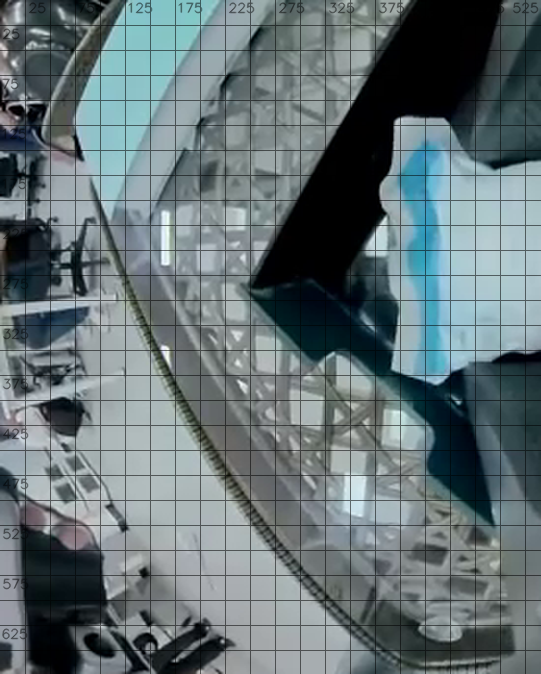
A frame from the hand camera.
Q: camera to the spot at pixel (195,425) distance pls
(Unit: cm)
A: about 24.6 centimetres
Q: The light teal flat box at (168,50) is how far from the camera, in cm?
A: about 14.1 centimetres
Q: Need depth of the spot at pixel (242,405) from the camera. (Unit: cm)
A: about 22.0 centimetres
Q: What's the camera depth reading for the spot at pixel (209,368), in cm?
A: about 23.3 centimetres
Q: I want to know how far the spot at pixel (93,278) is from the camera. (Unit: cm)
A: about 206.3 centimetres
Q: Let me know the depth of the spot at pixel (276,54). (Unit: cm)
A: about 14.0 centimetres
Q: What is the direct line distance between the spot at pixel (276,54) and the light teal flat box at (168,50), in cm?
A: about 7.5 centimetres
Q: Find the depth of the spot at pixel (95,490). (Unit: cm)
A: about 301.9 centimetres
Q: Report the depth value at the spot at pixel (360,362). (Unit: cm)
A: about 11.2 centimetres
